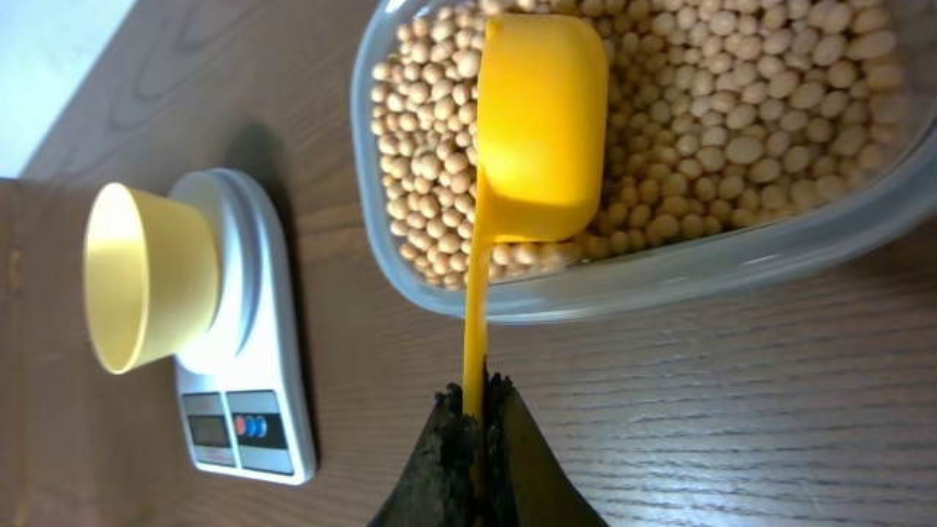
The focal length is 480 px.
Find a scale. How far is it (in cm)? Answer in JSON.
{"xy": [239, 379], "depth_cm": 32.0}
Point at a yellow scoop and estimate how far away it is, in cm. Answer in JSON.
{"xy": [545, 66], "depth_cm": 11.9}
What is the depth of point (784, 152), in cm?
12.5
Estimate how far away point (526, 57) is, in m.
0.120
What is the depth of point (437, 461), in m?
0.072
